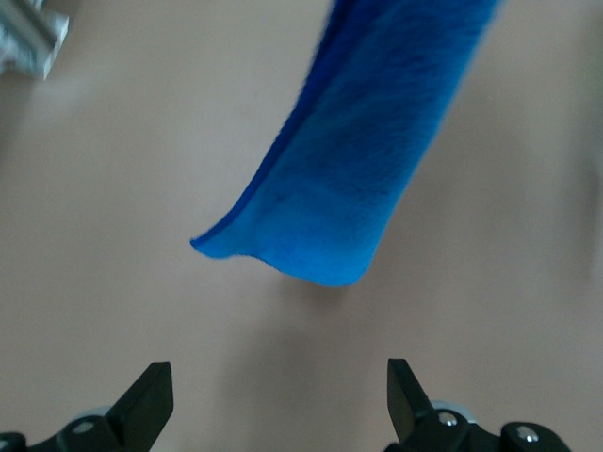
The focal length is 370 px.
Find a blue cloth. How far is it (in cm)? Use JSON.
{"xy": [311, 216], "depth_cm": 22.5}
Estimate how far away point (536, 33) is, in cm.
62.0
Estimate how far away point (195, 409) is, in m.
0.432
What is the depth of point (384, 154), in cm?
19.5
